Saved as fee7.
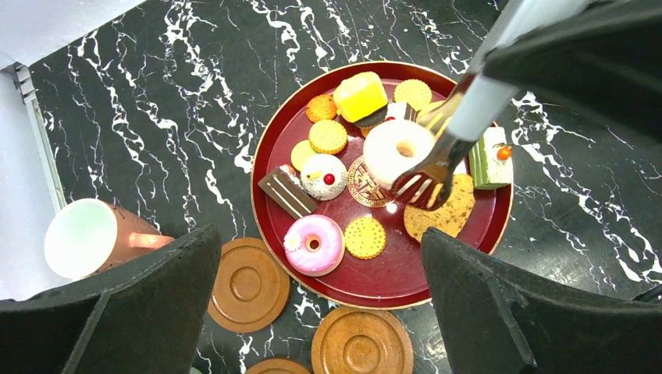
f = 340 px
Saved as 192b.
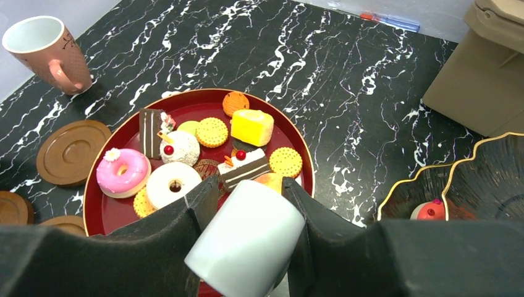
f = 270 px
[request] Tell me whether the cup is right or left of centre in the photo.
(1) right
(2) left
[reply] 2
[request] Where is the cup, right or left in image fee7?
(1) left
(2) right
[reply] 1
